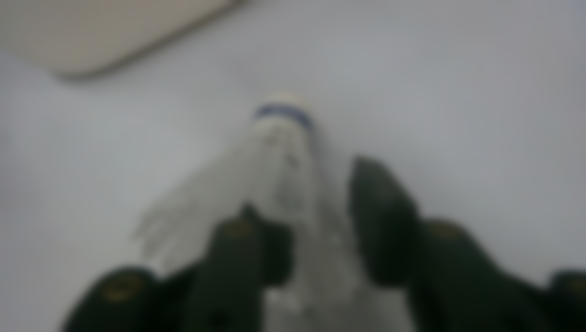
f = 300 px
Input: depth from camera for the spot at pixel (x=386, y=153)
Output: 14.0cm.
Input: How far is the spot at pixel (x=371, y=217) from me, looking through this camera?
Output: 7.7cm.
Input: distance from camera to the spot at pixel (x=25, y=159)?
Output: 13.4cm.
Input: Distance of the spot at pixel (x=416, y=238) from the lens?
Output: 7.0cm.
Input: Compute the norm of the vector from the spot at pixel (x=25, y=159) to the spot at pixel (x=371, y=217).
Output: 15.2cm.
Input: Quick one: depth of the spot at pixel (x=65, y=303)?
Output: 11.0cm.
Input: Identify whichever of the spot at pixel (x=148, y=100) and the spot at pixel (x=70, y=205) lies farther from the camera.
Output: The spot at pixel (x=148, y=100).
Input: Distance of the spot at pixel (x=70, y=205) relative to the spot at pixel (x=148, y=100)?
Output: 5.9cm.
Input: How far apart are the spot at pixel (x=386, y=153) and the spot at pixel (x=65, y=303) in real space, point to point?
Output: 14.3cm.
